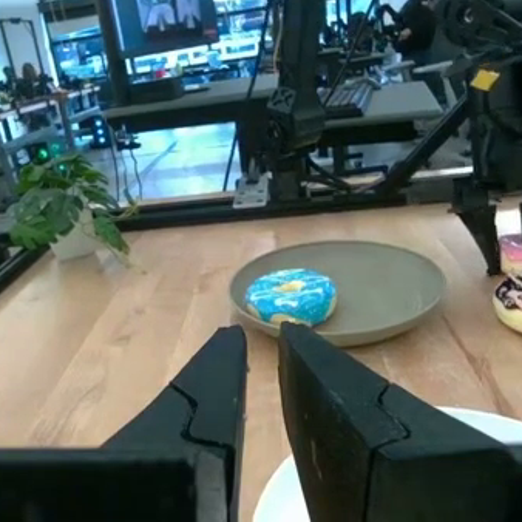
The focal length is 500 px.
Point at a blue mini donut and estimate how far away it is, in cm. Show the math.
Pixel: (292, 295)
Endpoints: (246, 297), (335, 297)
Size in pixels = 335 - 246 = 89 px
Real size ≈ 8.0 cm
Distance = focal length × real size / size in pixels = 500 × 8.0 / 89 = 44.9 cm
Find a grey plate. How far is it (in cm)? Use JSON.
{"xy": [388, 280], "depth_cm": 48.9}
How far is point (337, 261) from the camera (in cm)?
53.3
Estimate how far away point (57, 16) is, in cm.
426.6
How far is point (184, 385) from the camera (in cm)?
7.6
